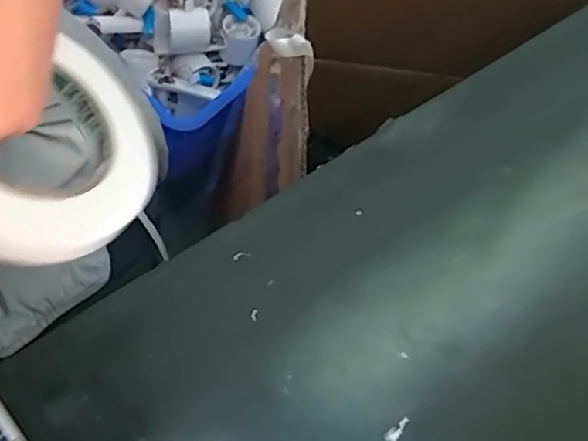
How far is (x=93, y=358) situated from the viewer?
0.221 m

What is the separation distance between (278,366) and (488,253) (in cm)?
10.4

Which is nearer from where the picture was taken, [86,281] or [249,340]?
[249,340]

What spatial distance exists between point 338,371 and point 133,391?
0.083m

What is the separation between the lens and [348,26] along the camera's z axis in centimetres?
62.3

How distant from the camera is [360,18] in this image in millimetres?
608

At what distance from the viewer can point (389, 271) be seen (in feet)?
0.856

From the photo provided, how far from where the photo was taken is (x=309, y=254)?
25.7 cm

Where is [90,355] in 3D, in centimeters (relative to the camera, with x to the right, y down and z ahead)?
(-8.2, 5.5, 22.1)

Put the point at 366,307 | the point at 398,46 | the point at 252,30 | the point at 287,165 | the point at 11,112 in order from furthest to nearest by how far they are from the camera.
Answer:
the point at 252,30 > the point at 398,46 > the point at 287,165 > the point at 366,307 > the point at 11,112

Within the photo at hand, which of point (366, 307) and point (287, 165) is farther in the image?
point (287, 165)

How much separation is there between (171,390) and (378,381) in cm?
8.4

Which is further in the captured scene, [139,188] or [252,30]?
[252,30]

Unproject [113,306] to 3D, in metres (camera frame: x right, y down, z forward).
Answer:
(-0.075, 0.036, 0.231)

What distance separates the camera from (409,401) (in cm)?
24.7

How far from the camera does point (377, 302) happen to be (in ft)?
0.834

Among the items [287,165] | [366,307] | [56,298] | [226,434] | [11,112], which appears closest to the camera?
[11,112]

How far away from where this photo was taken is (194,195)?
0.987 meters

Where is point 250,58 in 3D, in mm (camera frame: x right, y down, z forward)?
(-68, -246, 875)

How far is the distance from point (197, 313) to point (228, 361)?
23 millimetres

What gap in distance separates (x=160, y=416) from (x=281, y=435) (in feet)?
0.156

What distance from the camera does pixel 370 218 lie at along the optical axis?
0.882 feet

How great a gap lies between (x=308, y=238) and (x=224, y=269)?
4.0 centimetres
